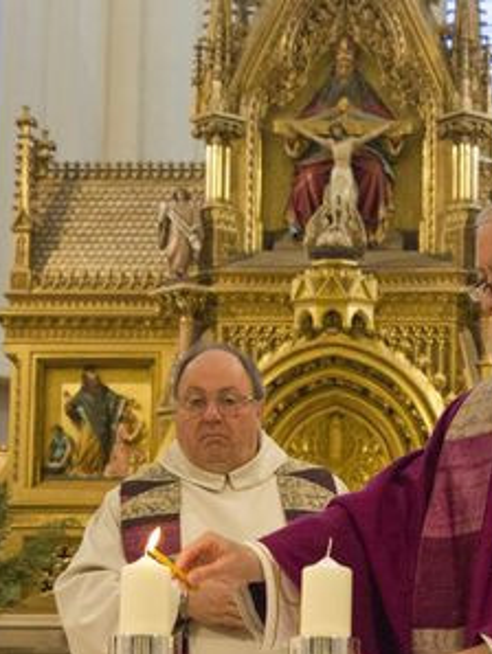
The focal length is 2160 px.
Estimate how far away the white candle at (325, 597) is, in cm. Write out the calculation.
Edge pixels: (328, 556), (325, 637)
Real span ≈ 13.0 cm
Apparent span = √((328 − 325)² + (637 − 556)²) = 81 px
Distance from the camera = focal length × real span ÷ apparent span = 2160 × 13.0 ÷ 81 = 346.7 cm
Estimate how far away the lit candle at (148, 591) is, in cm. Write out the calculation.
Edge pixels: (146, 555), (145, 635)
Real span ≈ 12.8 cm
Apparent span = √((146 − 145)² + (635 − 555)²) = 80 px
Distance from the camera = focal length × real span ÷ apparent span = 2160 × 12.8 ÷ 80 = 345.6 cm
